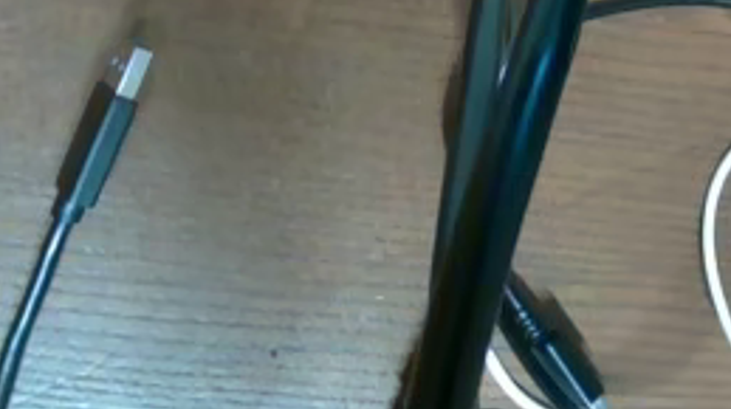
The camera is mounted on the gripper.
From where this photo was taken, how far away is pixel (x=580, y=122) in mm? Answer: 252
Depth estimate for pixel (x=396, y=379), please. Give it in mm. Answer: 248
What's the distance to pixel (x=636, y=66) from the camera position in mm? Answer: 254
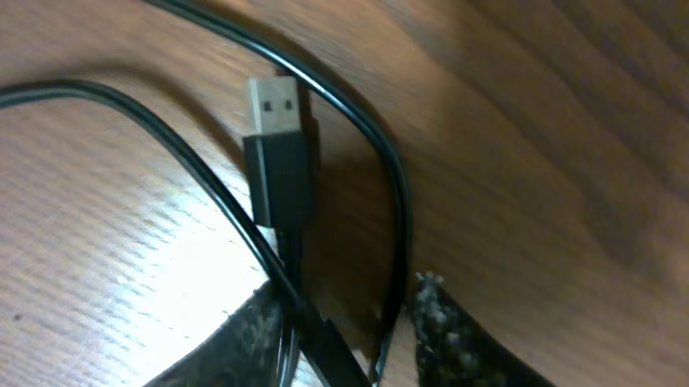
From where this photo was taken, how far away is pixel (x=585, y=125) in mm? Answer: 89
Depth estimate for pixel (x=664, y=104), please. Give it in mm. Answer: 88
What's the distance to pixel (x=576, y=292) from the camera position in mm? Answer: 99
